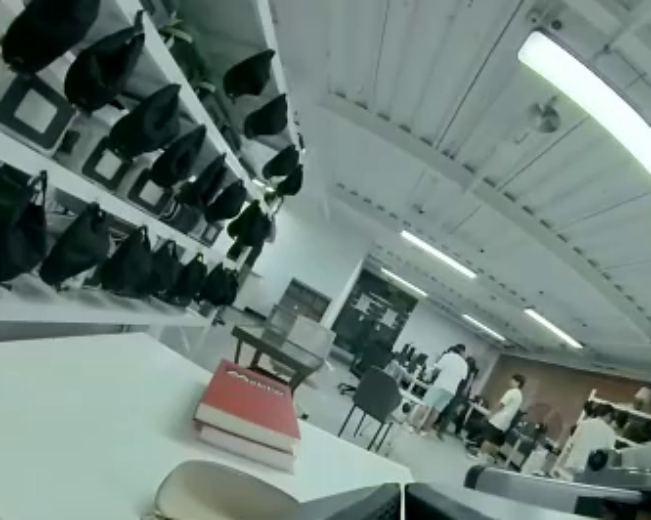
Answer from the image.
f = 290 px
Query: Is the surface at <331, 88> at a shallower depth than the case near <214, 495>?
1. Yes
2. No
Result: 2. No
